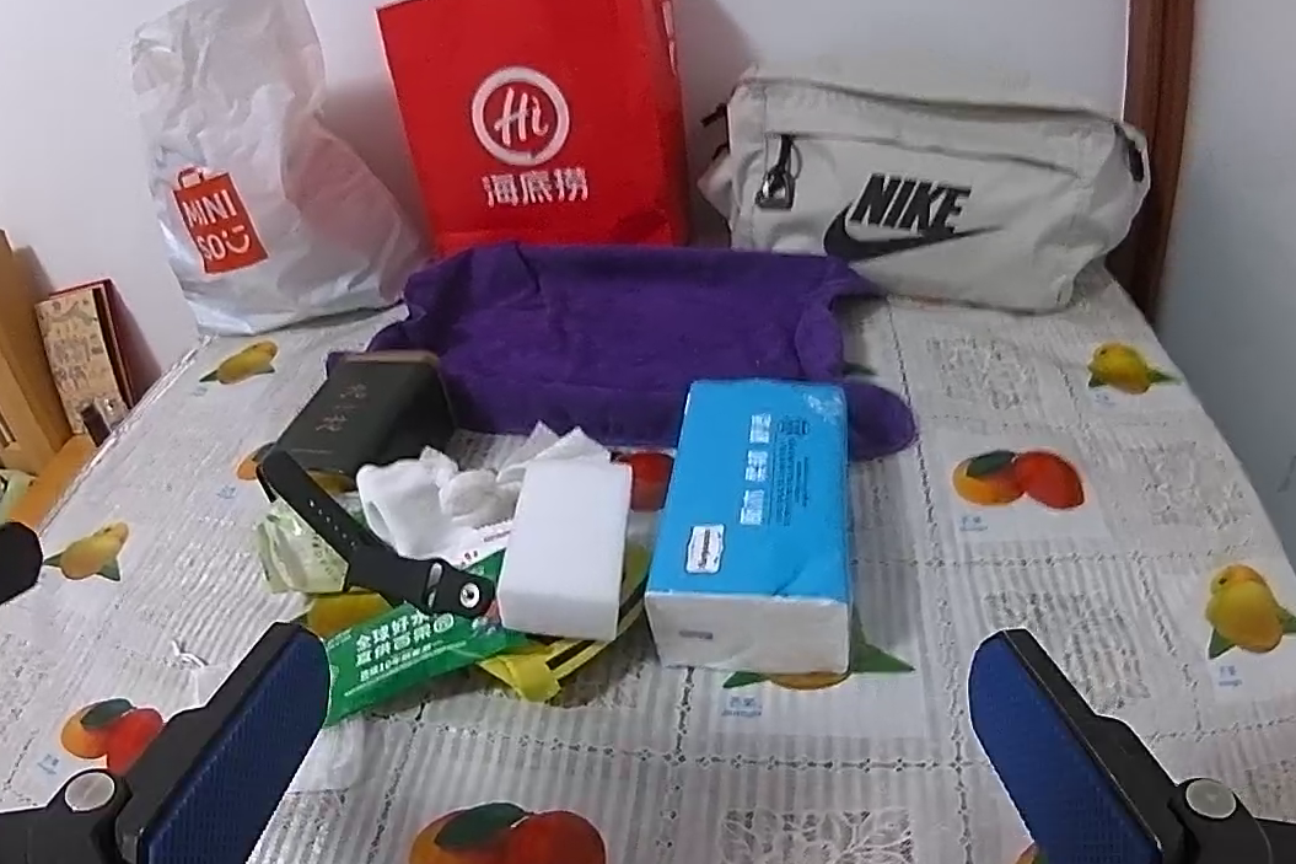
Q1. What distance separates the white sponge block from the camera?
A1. 0.331 m

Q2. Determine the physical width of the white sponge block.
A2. 0.051 m

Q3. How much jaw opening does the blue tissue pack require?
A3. 0.086 m

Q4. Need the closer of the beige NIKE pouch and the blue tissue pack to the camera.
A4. the blue tissue pack

